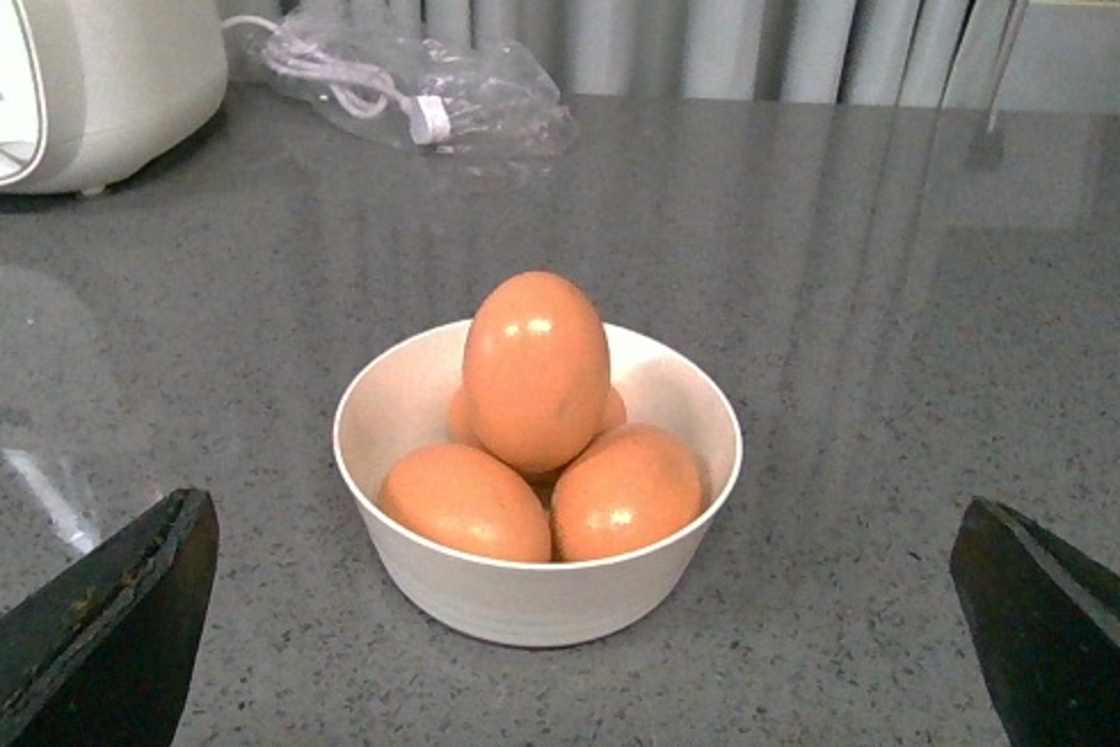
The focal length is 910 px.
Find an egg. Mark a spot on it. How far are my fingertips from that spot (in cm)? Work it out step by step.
Where the fingertips would meet: pixel (569, 524), depth ~ 10.0 cm
Egg: pixel (533, 366), depth ~ 24.9 cm
Ahead = object depth - fingertip depth = 24.9 - 10.0 = 14.9 cm
Right of the fingertips ~ 0.2 cm
Down from the fingertips ~ -1.0 cm
Total distance = sqrt(ahead**2 + right**2 + down**2) = sqrt(14.9**2 + 0.2**2 + (-1.0)**2) = 14.9 cm
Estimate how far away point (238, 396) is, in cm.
35.6
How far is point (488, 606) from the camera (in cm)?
23.7
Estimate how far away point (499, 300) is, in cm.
25.8
